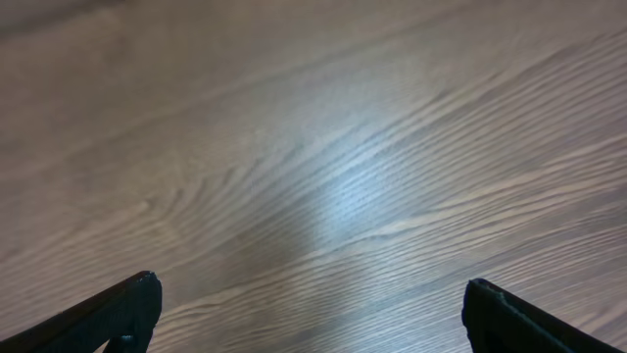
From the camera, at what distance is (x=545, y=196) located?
0.355 meters

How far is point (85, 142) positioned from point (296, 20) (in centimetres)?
28.9

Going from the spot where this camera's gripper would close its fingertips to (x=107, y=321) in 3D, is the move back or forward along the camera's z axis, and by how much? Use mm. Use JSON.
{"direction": "back", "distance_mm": 24}

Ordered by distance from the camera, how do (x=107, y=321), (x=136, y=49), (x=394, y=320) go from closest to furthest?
(x=107, y=321)
(x=394, y=320)
(x=136, y=49)

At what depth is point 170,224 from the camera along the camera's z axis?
35.4 cm

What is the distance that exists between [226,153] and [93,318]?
1.009 ft

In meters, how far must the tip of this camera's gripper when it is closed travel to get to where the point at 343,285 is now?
0.263

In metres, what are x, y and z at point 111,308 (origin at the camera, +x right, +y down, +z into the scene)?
(-0.047, 0.030, 0.073)

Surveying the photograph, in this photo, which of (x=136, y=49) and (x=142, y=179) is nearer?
(x=142, y=179)

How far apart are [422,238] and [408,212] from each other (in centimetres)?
3.3

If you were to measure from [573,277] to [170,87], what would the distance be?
50.3 cm

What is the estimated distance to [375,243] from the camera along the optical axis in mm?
349

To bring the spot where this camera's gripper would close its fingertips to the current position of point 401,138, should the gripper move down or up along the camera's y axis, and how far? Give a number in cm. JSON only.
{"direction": "up", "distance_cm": 7.8}

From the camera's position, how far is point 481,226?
1.153ft

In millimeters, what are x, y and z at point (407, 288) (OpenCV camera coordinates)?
(100, 120, 342)

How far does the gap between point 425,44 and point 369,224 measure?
22.6 cm

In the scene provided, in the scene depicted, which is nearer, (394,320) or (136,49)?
(394,320)

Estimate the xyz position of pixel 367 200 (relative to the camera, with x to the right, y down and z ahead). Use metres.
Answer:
(0.059, 0.026, 0.356)

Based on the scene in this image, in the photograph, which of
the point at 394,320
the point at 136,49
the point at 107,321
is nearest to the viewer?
the point at 107,321

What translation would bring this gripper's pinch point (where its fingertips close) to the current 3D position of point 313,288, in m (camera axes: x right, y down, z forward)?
(0.000, 0.086, 0.247)

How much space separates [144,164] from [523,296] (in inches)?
17.54

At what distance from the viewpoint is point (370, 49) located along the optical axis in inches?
15.05

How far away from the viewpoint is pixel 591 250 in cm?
34.7

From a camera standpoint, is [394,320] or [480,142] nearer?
[394,320]

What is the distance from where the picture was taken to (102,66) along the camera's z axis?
1.252 ft

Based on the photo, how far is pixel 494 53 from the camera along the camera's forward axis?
38.1 centimetres

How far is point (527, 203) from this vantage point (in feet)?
1.163
